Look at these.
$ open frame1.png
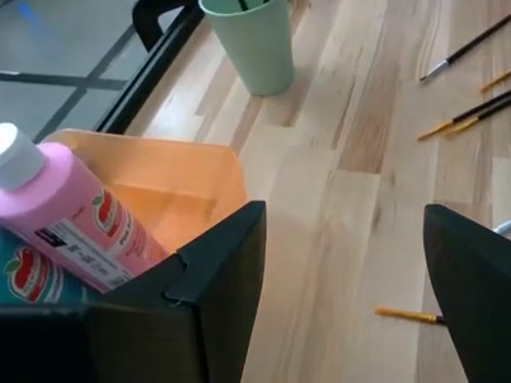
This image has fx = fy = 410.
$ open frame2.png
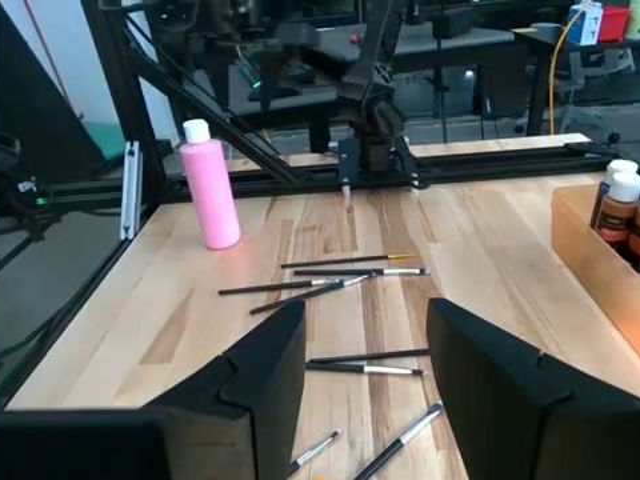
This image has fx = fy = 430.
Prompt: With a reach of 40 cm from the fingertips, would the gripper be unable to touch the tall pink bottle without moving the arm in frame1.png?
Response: nope

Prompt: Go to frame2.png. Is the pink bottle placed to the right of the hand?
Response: nope

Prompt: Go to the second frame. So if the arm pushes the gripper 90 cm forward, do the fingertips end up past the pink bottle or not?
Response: yep

